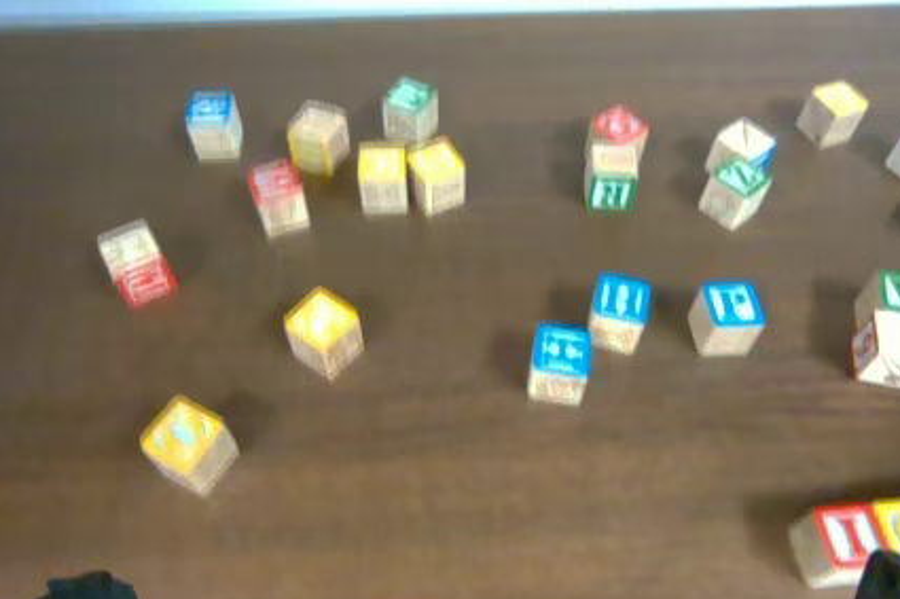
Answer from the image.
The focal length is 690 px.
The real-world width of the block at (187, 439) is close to 4 centimetres.
